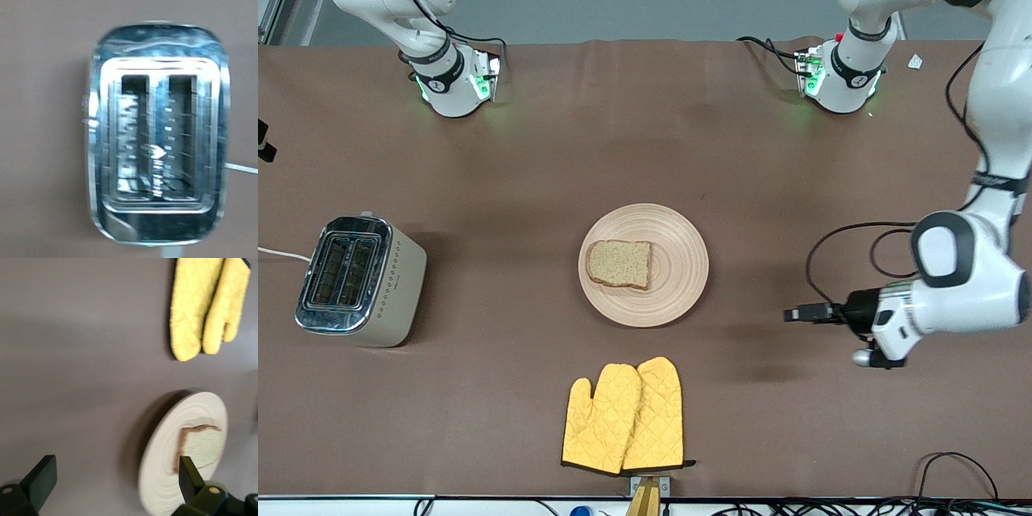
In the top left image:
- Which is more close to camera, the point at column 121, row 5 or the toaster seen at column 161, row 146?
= toaster seen at column 161, row 146
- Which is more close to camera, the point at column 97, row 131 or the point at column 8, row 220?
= point at column 97, row 131
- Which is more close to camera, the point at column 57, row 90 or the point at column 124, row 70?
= point at column 124, row 70
